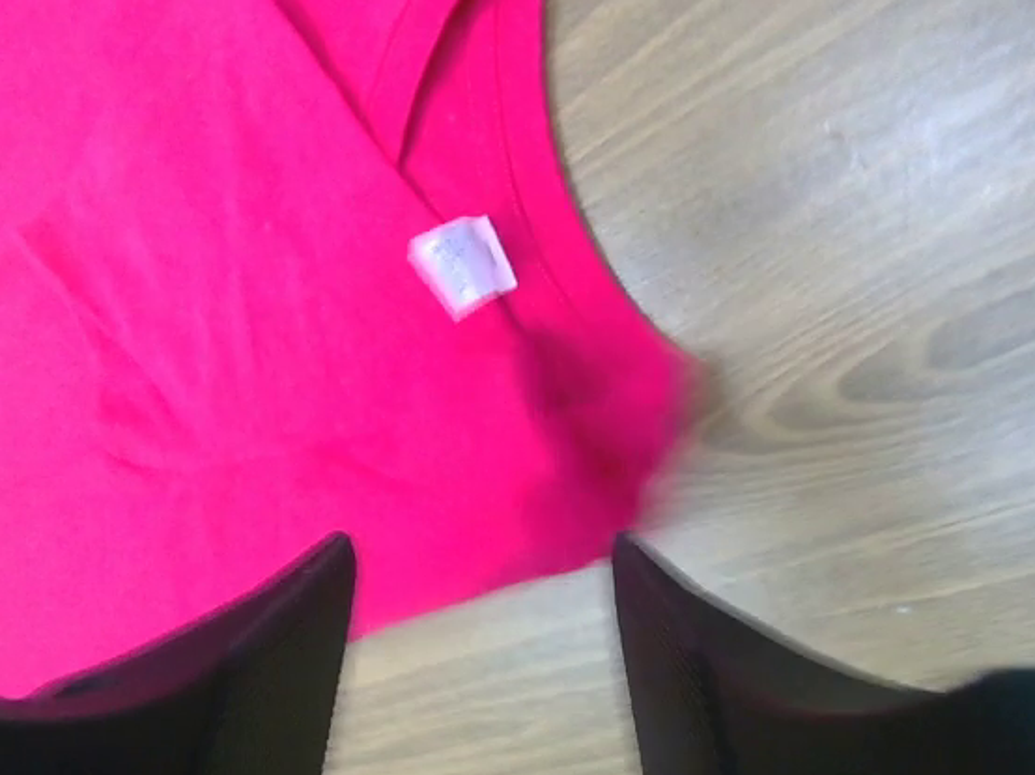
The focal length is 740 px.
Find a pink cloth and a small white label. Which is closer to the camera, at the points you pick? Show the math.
Pink cloth: at (187, 365), depth ≈ 30.9 cm
Small white label: at (456, 256), depth ≈ 22.5 cm
Compare the depths: 22.5 < 30.9
Closer: small white label
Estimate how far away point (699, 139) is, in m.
0.211
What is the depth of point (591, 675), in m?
0.261
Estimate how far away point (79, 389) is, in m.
0.343
